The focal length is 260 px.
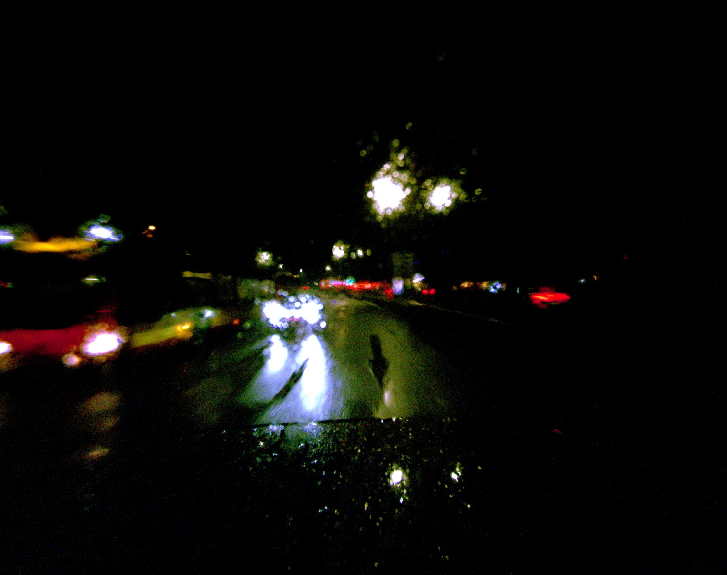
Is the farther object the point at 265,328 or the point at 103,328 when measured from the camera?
the point at 265,328

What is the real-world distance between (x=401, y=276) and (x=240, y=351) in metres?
21.0

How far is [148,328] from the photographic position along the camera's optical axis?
5.79 m

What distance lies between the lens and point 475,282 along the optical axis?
51182 millimetres

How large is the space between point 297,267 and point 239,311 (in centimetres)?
5318

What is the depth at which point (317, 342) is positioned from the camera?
834 cm

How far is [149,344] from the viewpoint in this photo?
5749 millimetres

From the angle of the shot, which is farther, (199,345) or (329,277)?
(329,277)

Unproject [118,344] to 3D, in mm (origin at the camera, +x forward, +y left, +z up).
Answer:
(5022, 4855, -1066)

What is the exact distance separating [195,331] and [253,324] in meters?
4.39

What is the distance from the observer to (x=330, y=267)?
6252 cm

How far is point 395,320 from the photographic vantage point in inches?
544

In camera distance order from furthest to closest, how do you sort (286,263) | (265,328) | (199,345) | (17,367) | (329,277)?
(329,277) > (286,263) > (265,328) > (199,345) > (17,367)

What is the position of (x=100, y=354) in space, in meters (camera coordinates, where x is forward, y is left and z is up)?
(4.99, 5.17, -1.26)

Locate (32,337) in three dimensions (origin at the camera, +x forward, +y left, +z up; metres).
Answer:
(4.72, 6.15, -0.87)

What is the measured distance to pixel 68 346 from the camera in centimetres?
478

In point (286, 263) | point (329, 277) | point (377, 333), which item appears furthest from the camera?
point (329, 277)

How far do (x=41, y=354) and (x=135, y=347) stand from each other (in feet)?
4.50

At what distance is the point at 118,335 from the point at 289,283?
18.7ft

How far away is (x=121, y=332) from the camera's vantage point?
16.7 feet

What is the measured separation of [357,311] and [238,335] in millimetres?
9607

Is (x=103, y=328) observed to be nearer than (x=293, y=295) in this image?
Yes

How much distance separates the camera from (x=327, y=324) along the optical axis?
1245 cm
